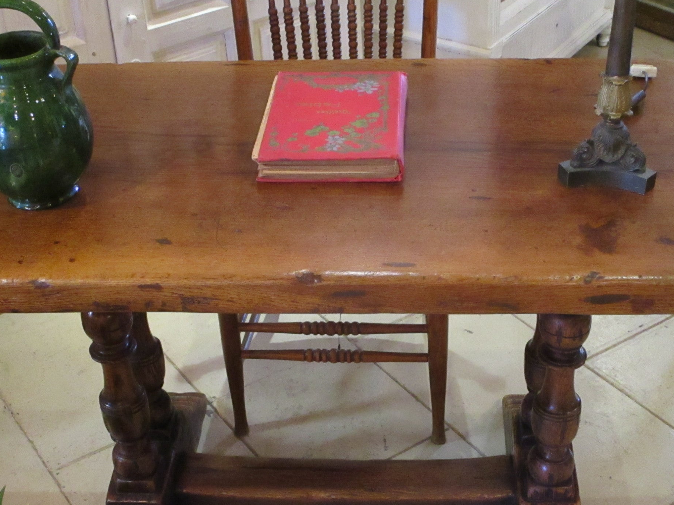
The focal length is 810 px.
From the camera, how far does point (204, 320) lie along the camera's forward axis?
2045mm

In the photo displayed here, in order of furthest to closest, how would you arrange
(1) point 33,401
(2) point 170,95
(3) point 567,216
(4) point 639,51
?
(4) point 639,51
(1) point 33,401
(2) point 170,95
(3) point 567,216

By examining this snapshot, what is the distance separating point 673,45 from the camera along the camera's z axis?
11.8 feet

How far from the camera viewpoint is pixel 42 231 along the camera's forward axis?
1022 mm

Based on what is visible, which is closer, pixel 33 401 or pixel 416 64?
pixel 416 64

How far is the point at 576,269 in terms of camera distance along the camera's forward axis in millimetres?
926

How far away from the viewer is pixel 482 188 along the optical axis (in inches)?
42.7

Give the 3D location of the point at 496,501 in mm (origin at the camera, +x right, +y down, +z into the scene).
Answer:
(285, 443, 1450)

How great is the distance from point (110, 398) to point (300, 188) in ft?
1.69

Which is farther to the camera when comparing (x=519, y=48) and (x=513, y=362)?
(x=519, y=48)

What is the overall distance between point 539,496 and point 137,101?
0.95 metres

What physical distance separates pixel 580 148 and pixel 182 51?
1483mm

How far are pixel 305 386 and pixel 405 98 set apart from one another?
78 centimetres

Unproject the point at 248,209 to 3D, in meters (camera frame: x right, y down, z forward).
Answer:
(-0.12, -0.06, 1.06)

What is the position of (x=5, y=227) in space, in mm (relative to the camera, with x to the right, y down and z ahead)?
(-422, -32, 1033)

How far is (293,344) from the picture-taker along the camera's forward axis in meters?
1.96

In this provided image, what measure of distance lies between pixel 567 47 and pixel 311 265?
246 centimetres

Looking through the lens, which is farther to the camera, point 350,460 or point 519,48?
point 519,48

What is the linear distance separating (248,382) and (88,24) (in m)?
0.98

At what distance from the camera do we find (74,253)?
98 centimetres

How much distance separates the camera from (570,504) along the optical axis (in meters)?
1.38

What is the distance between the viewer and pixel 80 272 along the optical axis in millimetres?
953

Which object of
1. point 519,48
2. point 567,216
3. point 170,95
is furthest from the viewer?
point 519,48
